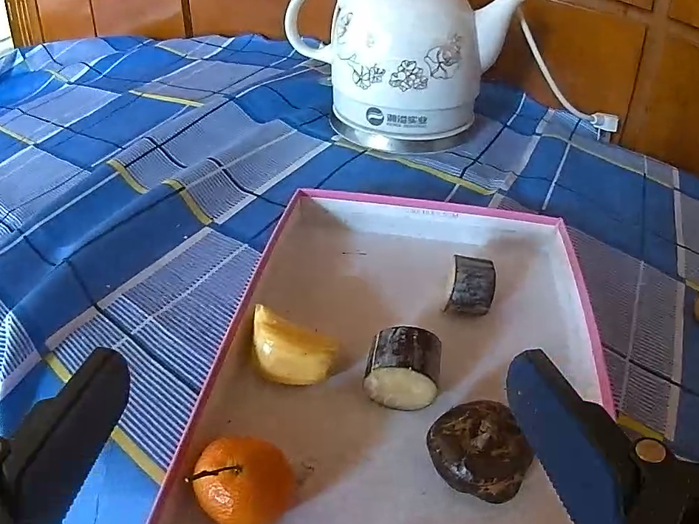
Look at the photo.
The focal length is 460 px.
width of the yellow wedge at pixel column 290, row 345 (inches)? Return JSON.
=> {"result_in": 1.7}
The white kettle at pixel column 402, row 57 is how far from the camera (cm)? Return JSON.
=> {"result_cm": 37.1}
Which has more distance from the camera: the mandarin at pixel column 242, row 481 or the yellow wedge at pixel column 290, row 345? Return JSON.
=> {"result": "yellow wedge"}
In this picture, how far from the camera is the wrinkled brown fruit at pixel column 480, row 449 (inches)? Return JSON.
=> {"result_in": 6.4}
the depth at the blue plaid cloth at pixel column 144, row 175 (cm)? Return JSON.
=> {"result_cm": 38.7}
